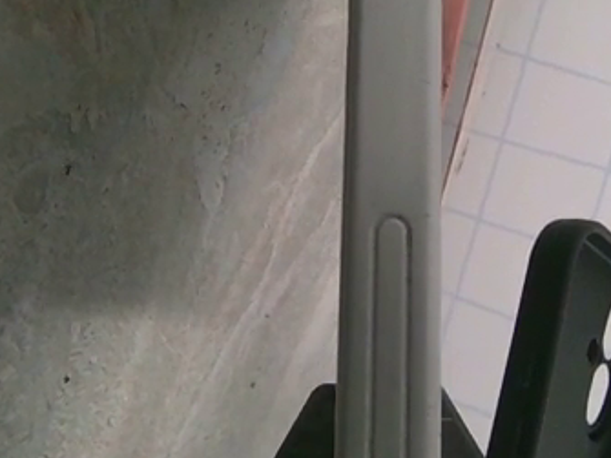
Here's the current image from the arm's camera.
What's the z-distance of point (123, 429) from the camera? No need to be exact.
0.12 m
I want the one farther from the camera, point (433, 416) or point (557, 210).
point (557, 210)
what's the real distance point (123, 429) to point (95, 289)
No need to be exact.
0.03 m
Do you think point (95, 289) or point (393, 37) is closer to the camera?
point (393, 37)
distance from camera to point (569, 402)? No need to be exact.
0.16 m
